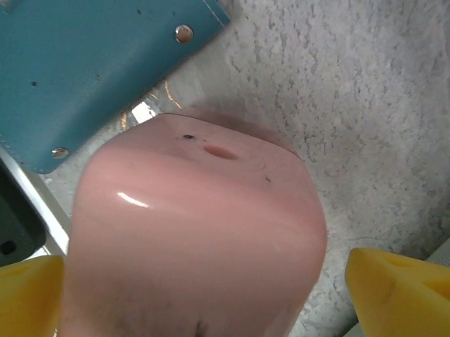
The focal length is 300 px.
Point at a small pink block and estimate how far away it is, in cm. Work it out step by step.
Pixel: (194, 220)
Opposite edges: (72, 225), (326, 225)
Size in pixels = 326 − 72 = 254 px
Physical size ≈ 5.2 cm
Distance from the camera = focal length × physical size ÷ size in pixels = 300 × 5.2 ÷ 254 = 6.1 cm
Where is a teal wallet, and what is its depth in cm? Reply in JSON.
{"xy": [85, 42], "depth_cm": 11.2}
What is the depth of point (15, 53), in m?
0.118
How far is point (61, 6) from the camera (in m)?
0.111
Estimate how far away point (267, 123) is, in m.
0.126
